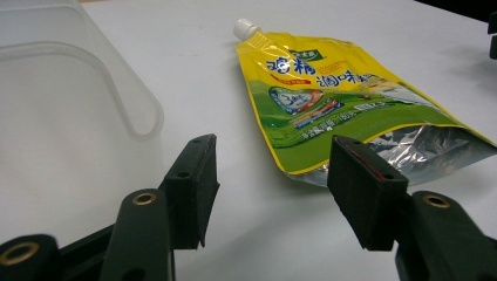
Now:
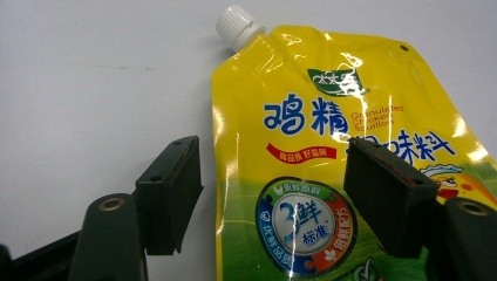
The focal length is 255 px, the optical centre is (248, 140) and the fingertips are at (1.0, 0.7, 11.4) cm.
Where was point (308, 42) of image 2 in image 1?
[287, 39]
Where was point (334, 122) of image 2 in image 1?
[307, 68]
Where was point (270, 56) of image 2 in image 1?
[266, 42]
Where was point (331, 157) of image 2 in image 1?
[307, 83]
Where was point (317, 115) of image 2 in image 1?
[296, 65]
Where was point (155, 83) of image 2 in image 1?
[200, 60]
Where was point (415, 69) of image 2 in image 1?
[354, 49]
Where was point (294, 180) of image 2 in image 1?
[288, 89]
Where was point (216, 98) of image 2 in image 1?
[239, 57]
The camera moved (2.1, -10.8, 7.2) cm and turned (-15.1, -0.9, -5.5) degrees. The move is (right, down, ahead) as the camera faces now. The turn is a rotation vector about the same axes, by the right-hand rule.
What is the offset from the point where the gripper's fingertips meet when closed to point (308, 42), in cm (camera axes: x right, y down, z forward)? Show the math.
In image 1: (287, 39)
Lens distortion: small
Without the rotation = (287, 39) rotated by (15.1, 0.9, 5.5) degrees = (312, -45)
Parallax in y = -45 - 42 = -87 px
Pixels from centre = -45 - 140 = -185 px
Depth = (focal length * move down - pixels from centre * move ahead) / parallax = (255 * (-10.8) - (-185) * 7.2) / (-87) = (-2754 - (-1332)) / (-87) = -1422 / (-87) = 16.3 cm
Right of the camera = (x - centre x) * depth / focal length = (308 - 248) * 16.3 / 255 = 3.8 cm
Down from the camera = (y - centre y) * depth / focal length = (42 - 140) * 16.3 / 255 = -6.3 cm
Offset = (right, down, depth) - fingertips = (3.8, -6.3, 16.3) - (1.0, 0.7, 11.4) = (2.8, -7.0, 4.9) cm
Is that point where the fingertips would close? no
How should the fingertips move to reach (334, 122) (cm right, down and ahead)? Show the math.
In image 1: (307, 68)
Lens distortion: small
Without the rotation = (307, 68) rotated by (15.1, 0.9, 5.5) degrees = (329, -5)
Parallax in y = -5 - 122 = -127 px
Pixels from centre = -5 - 140 = -145 px
Depth = (focal length * move down - pixels from centre * move ahead) / parallax = (255 * (-10.8) - (-145) * 7.2) / (-127) = (-2754 - (-1044)) / (-127) = -1710 / (-127) = 13.5 cm
Right of the camera = (x - centre x) * depth / focal length = (334 - 248) * 13.5 / 255 = 4.6 cm
Down from the camera = (y - centre y) * depth / focal length = (122 - 140) * 13.5 / 255 = -1.0 cm
Offset = (right, down, depth) - fingertips = (4.6, -1.0, 13.5) - (1.0, 0.7, 11.4) = (3.6, -1.7, 2.1) cm
Is that point where the fingertips would close? no
